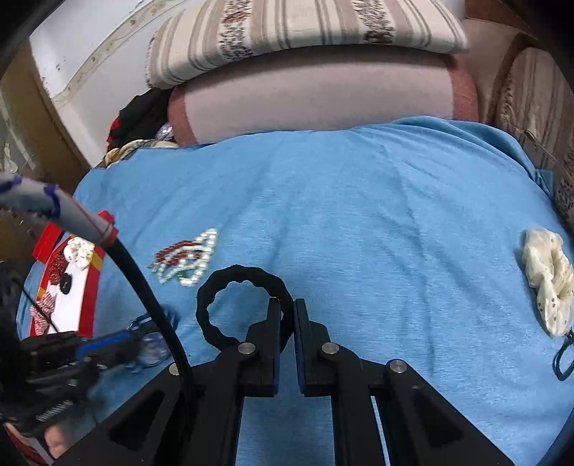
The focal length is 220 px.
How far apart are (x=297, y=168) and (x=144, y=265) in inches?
10.27

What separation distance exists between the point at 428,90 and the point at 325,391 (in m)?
0.530

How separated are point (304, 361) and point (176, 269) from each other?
0.219 metres

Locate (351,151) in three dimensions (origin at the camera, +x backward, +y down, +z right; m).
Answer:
(-0.315, -0.152, 0.108)

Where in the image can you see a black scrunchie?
(230,283)

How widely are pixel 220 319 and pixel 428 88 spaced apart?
0.550m

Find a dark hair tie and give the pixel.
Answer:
[565,358]

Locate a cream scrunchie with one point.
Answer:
(549, 272)

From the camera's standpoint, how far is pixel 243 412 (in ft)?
0.468

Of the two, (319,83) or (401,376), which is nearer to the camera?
(401,376)

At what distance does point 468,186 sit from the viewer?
218 mm

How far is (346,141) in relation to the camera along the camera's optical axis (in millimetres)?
341

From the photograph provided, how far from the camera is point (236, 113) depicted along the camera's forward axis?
426mm

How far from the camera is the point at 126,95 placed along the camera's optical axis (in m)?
0.607

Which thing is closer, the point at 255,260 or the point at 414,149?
the point at 255,260

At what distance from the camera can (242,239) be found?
24.7cm

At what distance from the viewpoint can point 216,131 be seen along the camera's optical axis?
0.463 m

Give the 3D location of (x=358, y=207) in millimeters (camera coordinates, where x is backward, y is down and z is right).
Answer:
(-240, -46, 86)

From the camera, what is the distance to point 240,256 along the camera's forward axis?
0.233 metres

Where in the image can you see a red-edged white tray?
[68,287]
